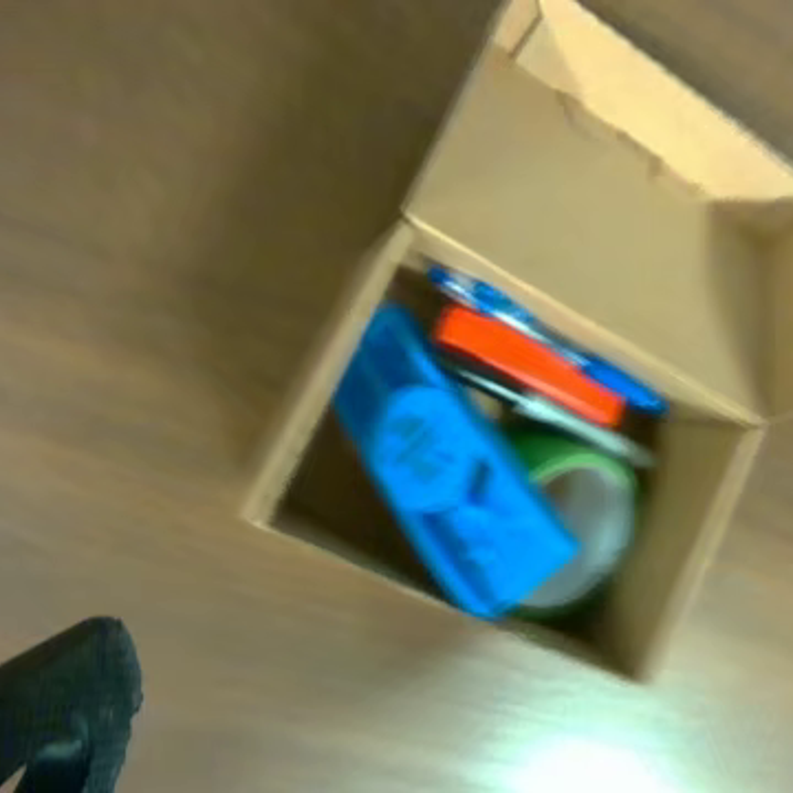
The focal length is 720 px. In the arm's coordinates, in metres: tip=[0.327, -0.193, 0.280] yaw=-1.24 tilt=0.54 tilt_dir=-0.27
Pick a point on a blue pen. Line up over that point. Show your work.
Blue pen: at (465, 289)
Spot straight below the gripper: (310, 453)
Error right in the picture ~ 0.061 m
Error up in the picture ~ 0.079 m
Picture right, in the arm's axes = (cos(yaw), sin(yaw)) = (cos(-1.24), sin(-1.24)) = (0.325, -0.946)
Picture up, in the arm's axes = (-sin(yaw), cos(yaw)) = (0.946, 0.325)
Move = error right * picture right + error up * picture up = 0.061 * (0.325, -0.946) + 0.079 * (0.946, 0.325) = (0.095, -0.032) m
Goal = tip + move = (0.327, -0.193) + (0.095, -0.032) = (0.422, -0.225) m
Length of the move = sqrt(0.095**2 + (-0.032)**2) = 0.100 m
Already lined up (within 0.02 m)? 0.100 >= 0.02, so no
